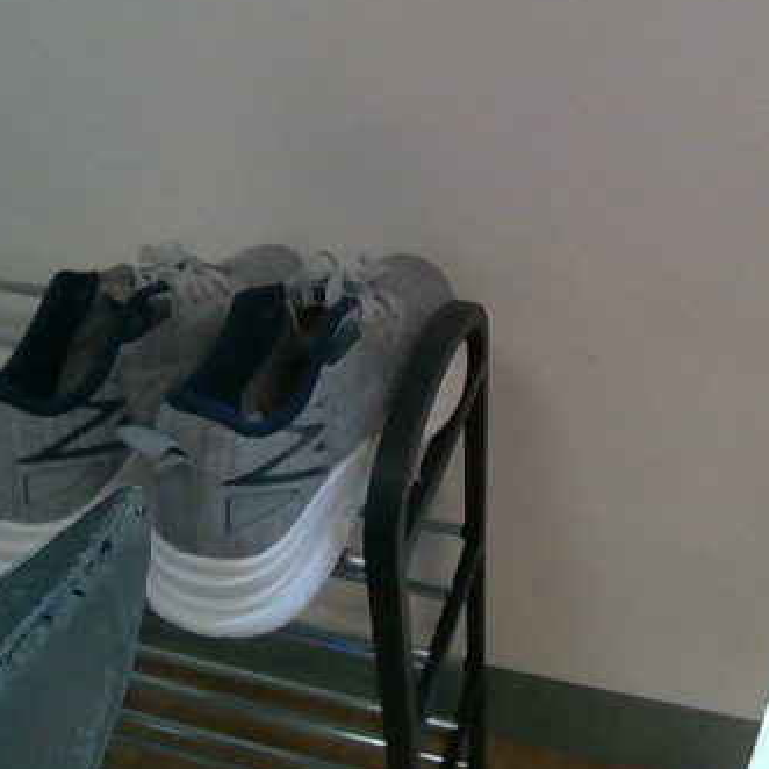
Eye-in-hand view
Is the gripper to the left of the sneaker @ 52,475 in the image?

No.

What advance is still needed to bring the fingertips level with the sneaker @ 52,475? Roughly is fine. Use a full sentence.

The along-axis distance from the fingertips to the sneaker @ 52,475 works out to 0.25 m.

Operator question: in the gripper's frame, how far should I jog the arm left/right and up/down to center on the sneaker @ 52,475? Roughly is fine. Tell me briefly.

Go 0.19 m to the left and 0.21 m down.

